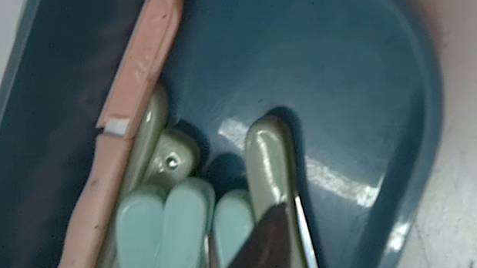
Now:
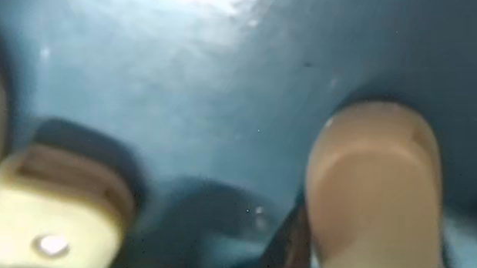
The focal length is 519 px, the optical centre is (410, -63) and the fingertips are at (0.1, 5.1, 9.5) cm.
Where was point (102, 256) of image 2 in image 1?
[188, 168]
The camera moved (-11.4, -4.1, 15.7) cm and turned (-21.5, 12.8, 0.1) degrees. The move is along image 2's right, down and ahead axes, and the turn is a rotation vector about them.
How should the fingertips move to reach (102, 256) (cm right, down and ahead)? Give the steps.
In image 1: (188, 168)
Lens distortion: small
Without the rotation = (188, 168) rotated by (21.5, -12.8, -0.1) degrees = (63, -26)
Disparity in y = -26 - 256 = -282 px
Pixels from centre = -26 - (-63) = 37 px
Depth = (focal length * move down - pixels from centre * move ahead) / disparity = (519 * (-4.1) - 37 * 15.7) / (-282) = (-2127.9 - 580.9) / (-282) = -2708.8 / (-282) = 9.6 cm
Right of the camera ≈ -5.7 cm
Down from the camera ≈ 5.5 cm
Offset = (right, down, depth) - fingertips = (-5.7, 5.5, 9.6) - (0.1, 5.1, 9.5) = (-5.8, 0.4, 0.1) cm
Would the fingertips close on that exact spot? no
